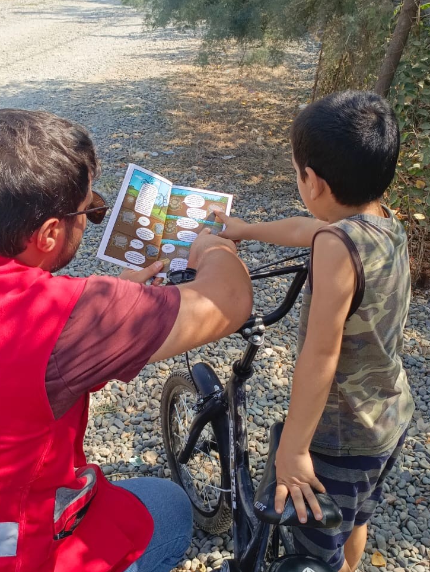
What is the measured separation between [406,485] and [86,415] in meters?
1.93

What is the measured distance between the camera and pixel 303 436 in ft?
5.55

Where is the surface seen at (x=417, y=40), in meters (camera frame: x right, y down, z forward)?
(1.31, -1.60, 4.15)

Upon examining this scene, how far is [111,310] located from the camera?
143 cm

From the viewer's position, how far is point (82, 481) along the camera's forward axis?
5.76ft

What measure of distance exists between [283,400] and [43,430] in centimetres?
219

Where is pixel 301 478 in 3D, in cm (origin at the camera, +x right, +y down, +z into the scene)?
(22, 50, 170)

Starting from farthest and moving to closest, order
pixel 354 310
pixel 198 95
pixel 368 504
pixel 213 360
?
pixel 198 95 → pixel 213 360 → pixel 368 504 → pixel 354 310

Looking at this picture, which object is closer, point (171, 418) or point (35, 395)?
point (35, 395)

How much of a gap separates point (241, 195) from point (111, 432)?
10.2 ft

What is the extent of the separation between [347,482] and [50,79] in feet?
30.2

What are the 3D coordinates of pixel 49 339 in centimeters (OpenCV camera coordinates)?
(-36, 12, 136)

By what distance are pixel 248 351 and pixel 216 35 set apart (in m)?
5.00

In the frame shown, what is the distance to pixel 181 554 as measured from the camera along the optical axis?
209 cm

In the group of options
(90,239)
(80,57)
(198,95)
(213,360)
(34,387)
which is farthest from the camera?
(80,57)

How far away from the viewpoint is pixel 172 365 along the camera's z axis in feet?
12.3

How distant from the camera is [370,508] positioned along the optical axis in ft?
6.90

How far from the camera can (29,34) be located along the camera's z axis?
1362 cm

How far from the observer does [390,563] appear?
8.80 feet

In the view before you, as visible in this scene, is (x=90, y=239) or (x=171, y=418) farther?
(x=90, y=239)

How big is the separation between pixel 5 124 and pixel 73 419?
2.44 ft

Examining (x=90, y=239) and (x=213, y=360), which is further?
(x=90, y=239)

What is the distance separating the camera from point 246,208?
557 cm
